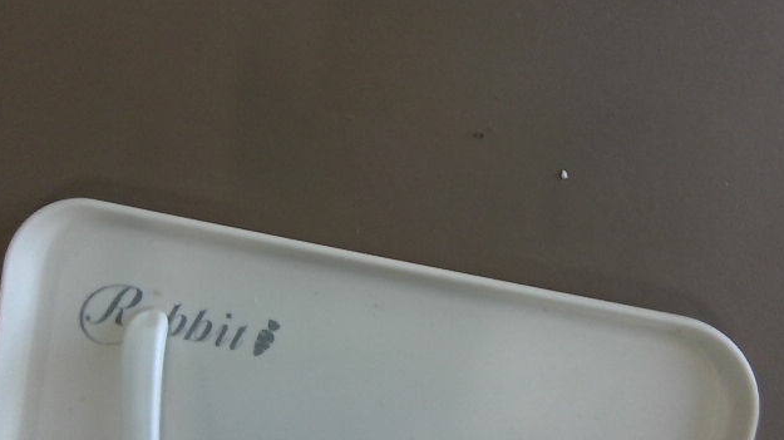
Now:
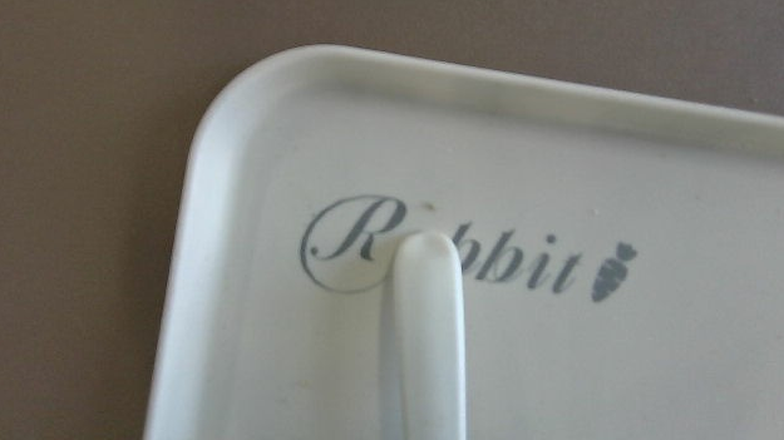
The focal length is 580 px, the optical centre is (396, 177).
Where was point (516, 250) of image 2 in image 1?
[208, 322]
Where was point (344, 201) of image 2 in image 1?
[105, 288]
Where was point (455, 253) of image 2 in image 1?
[165, 325]
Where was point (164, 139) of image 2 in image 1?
[3, 245]
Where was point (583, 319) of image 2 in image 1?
[248, 366]
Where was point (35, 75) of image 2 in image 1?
out of view
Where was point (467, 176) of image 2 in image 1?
[179, 275]
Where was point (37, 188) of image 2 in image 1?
out of view
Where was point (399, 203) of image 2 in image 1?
[138, 290]
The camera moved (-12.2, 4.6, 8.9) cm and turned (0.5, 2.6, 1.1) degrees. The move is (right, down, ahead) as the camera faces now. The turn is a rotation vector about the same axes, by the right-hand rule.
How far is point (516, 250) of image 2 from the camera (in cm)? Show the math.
Same point in image 1: (208, 322)
Lens distortion: small
Corrected for the turn = (208, 322) rotated by (-0.5, -2.6, -1.1) degrees = (181, 334)
Parallax in x = 181 - 516 = -335 px
Pixels from centre = 181 - 396 = -215 px
Depth = (focal length * move right - pixels from centre * move ahead) / parallax = (580 * (-12.2) - (-215) * 8.9) / (-335) = (-7076 - (-1913.5)) / (-335) = -5162.5 / (-335) = 15.4 cm
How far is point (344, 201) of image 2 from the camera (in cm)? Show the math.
Same point in image 1: (105, 288)
Lens distortion: small
Corrected for the turn = (105, 288) rotated by (-0.5, -2.6, -1.1) degrees = (73, 302)
Parallax in x = 73 - 344 = -271 px
Pixels from centre = 73 - 396 = -323 px
Depth = (focal length * move right - pixels from centre * move ahead) / parallax = (580 * (-12.2) - (-323) * 8.9) / (-271) = (-7076 - (-2874.7)) / (-271) = -4201.3 / (-271) = 15.5 cm
